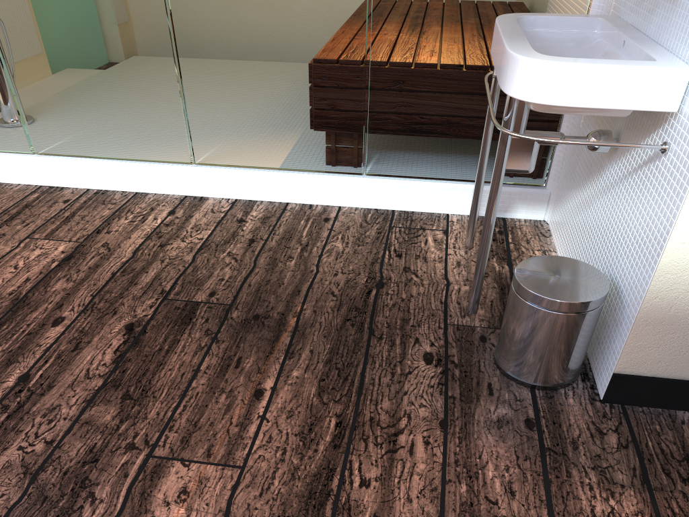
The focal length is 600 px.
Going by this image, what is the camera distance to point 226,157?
236 cm

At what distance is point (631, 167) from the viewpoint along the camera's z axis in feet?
4.66

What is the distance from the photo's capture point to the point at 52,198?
2.42 metres

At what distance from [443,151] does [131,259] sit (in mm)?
1175

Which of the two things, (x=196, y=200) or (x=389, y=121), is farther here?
(x=196, y=200)

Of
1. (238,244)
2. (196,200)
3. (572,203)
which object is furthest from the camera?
(196,200)

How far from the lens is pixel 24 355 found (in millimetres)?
1589

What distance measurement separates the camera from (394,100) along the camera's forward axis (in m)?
2.13

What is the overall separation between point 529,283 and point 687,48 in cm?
56

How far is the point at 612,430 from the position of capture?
1388 mm

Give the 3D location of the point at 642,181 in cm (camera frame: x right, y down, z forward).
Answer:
(67, -23, 134)

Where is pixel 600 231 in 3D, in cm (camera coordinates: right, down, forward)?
(69, -14, 161)

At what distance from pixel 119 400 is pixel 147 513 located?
344mm

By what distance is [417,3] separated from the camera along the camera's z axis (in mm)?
1941

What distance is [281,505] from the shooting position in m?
1.22

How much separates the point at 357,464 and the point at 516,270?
586 millimetres

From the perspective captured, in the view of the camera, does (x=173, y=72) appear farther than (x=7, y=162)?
No

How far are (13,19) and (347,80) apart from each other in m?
1.23

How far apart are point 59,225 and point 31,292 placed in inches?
18.2

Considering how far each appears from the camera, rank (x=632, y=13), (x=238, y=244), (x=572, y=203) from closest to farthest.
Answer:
(x=632, y=13)
(x=572, y=203)
(x=238, y=244)

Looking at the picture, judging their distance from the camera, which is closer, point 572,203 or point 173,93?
point 572,203

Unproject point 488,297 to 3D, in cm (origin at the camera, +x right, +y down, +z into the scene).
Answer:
(44, 5, 184)

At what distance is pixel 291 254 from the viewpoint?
2.05m
